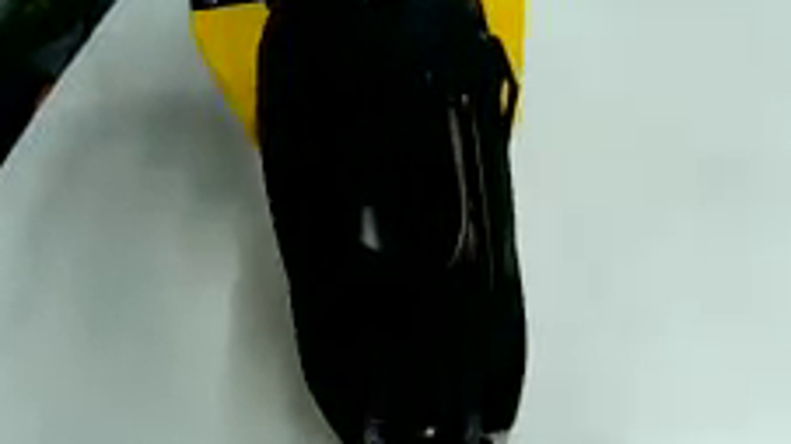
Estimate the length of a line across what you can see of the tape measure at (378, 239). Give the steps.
True span: about 4.7 cm
Edge pixels: (278, 243), (516, 234)
Span in the image = sqrt((516 - 278)^2 + (243 - 234)^2) = 238 px
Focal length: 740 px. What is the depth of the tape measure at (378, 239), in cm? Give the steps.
Depth = focal length * true span / span in the image = 740 * 4.7 / 238 = 14.6 cm
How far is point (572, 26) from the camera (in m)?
0.322
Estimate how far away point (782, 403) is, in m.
0.150
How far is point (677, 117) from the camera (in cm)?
25.4
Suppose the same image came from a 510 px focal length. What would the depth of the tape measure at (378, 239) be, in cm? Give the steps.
Depth = focal length * true span / span in the image = 510 * 4.7 / 238 = 10.1 cm
